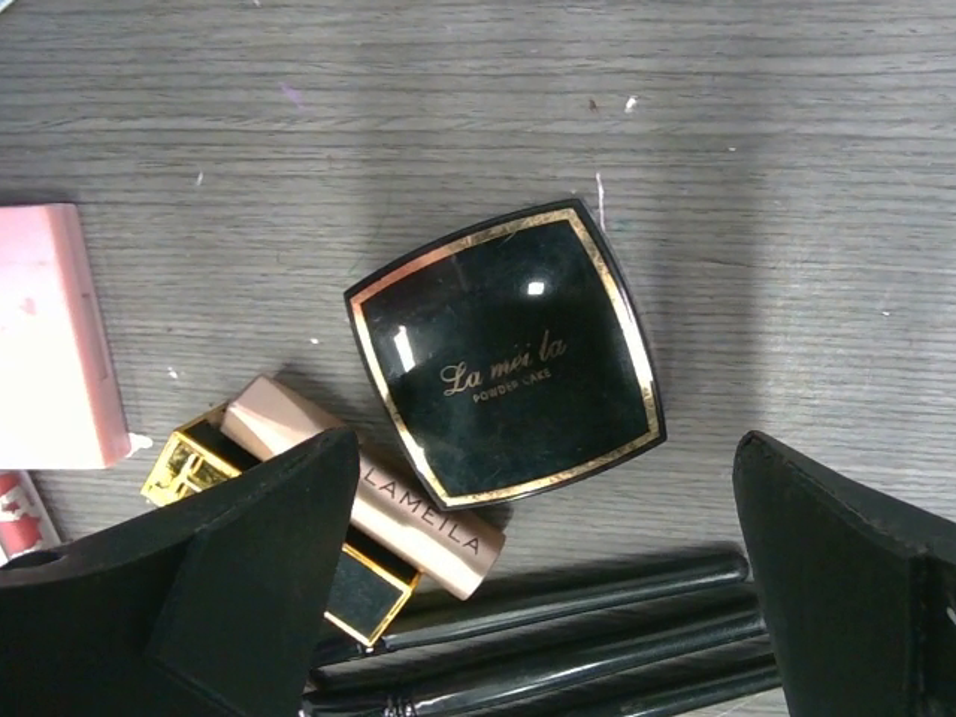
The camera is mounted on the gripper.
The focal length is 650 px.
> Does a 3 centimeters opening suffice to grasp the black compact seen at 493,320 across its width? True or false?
false
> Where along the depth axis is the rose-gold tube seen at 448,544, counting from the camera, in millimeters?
169
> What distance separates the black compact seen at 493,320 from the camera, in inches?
5.9
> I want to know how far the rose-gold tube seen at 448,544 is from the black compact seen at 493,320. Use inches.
2.4
